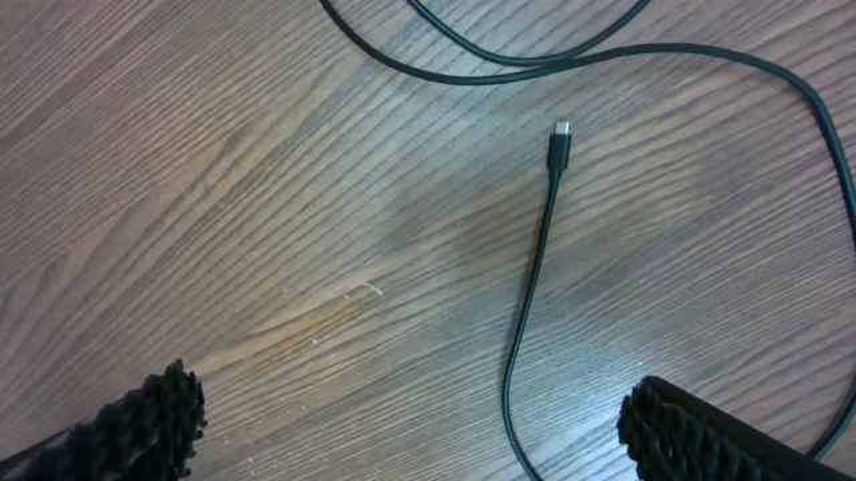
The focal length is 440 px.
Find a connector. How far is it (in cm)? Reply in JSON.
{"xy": [559, 139], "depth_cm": 25.4}
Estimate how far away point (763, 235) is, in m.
0.25
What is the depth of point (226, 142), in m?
0.29
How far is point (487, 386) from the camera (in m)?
0.29
